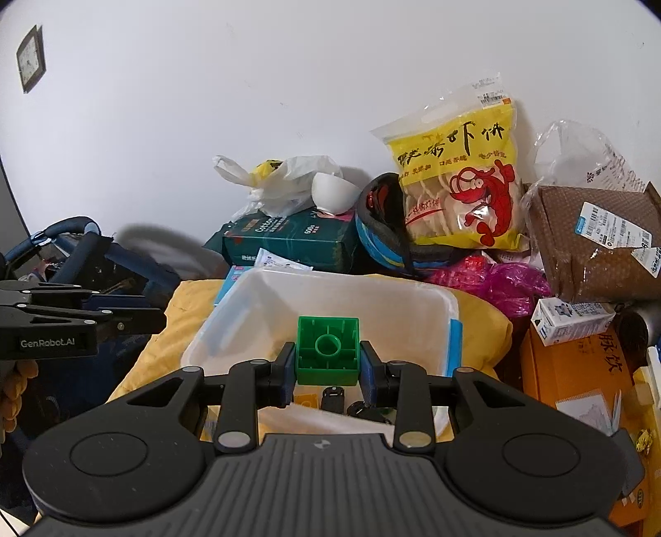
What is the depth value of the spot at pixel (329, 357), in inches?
Somewhere near 4.8 in.
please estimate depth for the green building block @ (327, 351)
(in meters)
It's roughly 0.131 m from the lens.
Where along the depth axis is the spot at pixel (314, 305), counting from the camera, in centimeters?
I'd say 41.1 cm.
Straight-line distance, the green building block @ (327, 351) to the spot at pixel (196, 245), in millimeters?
Roughly 957 mm.
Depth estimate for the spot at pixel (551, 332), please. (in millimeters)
The depth is 283 mm.
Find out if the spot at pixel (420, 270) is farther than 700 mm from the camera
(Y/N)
N
